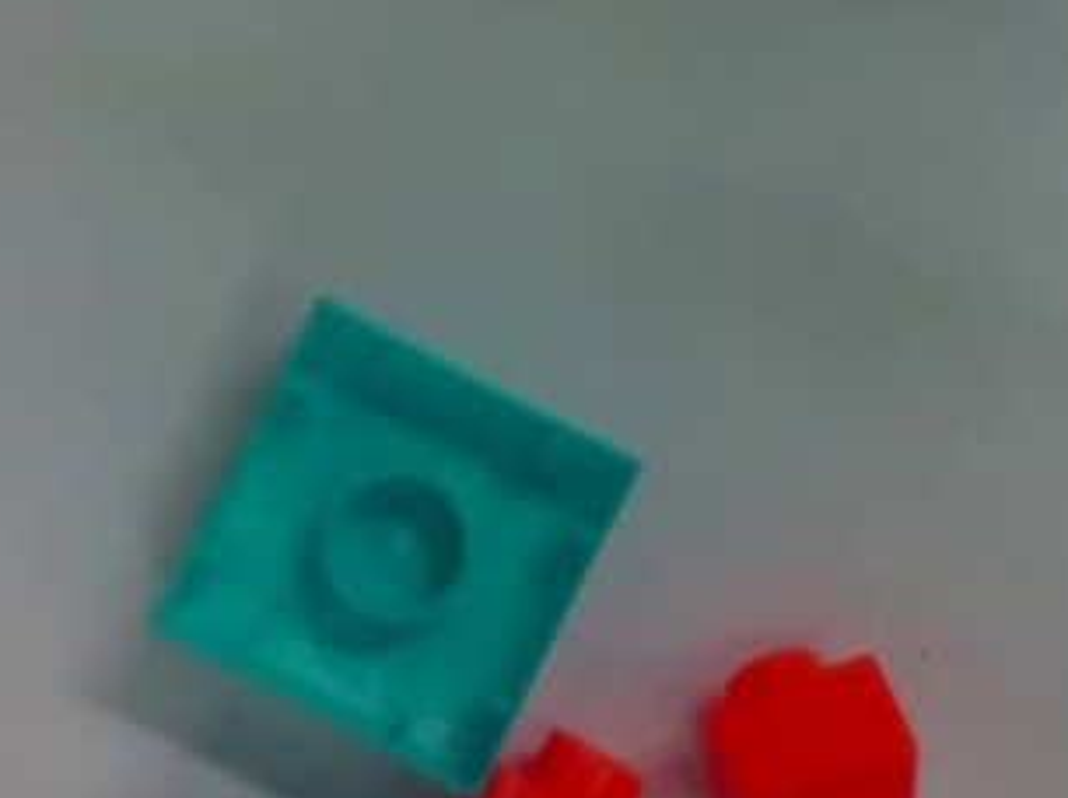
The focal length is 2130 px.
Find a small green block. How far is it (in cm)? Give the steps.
Location: (397, 547)
Opposite edges: (313, 709), (481, 383)
Span in pixels = √((481 - 313)² + (709 - 383)²) = 367 px
Physical span ≈ 3.2 cm
Depth = focal length × physical span / span in pixels = 2130 × 3.2 / 367 = 18.6 cm
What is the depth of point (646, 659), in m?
0.195
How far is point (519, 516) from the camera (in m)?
0.189
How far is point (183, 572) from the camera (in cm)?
18.6
